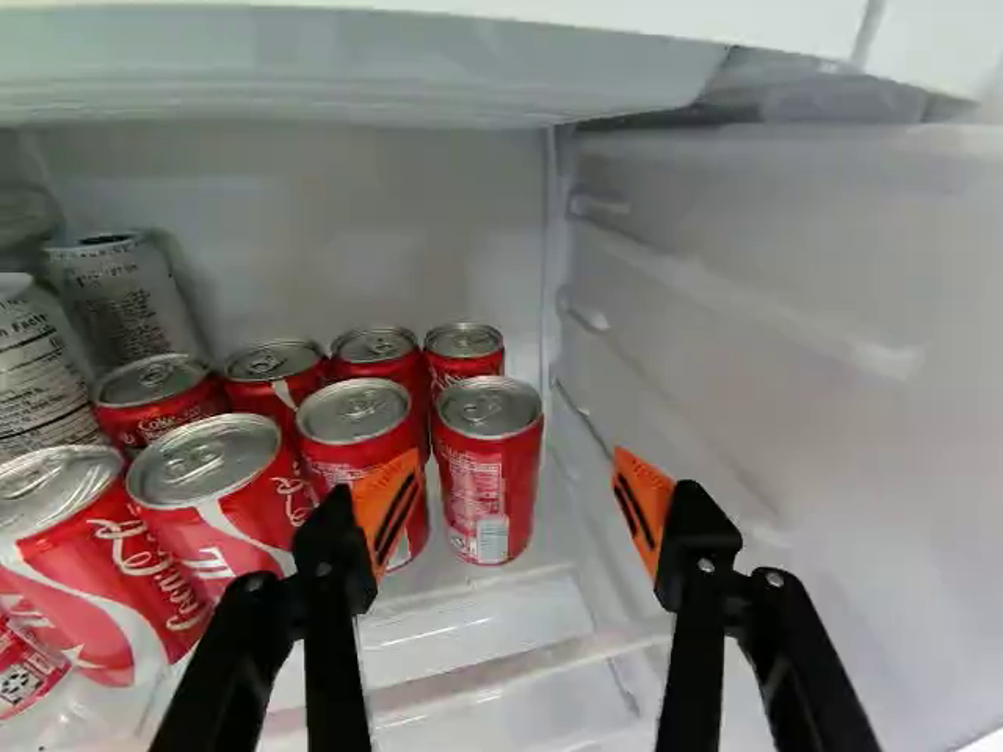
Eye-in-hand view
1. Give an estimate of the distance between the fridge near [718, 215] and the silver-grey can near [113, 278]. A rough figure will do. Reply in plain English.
As the crow flies, the fridge near [718, 215] to the silver-grey can near [113, 278] is 0.35 meters.
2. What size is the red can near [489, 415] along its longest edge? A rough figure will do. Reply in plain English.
The real-world length of the red can near [489, 415] comes to approximately 0.11 meters.
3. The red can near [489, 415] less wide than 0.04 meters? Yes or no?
no
